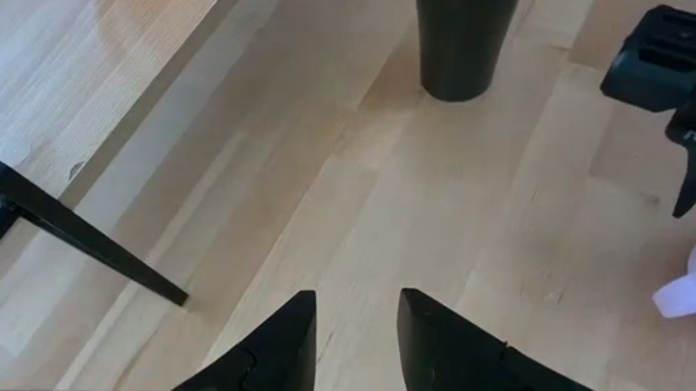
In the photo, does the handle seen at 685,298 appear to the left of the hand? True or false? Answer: false
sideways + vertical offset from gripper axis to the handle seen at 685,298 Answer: Move the gripper 18.4 centimeters to the right and 5.3 centimeters down.
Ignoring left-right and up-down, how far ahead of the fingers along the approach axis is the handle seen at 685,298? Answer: Estimated 10.8 centimeters.
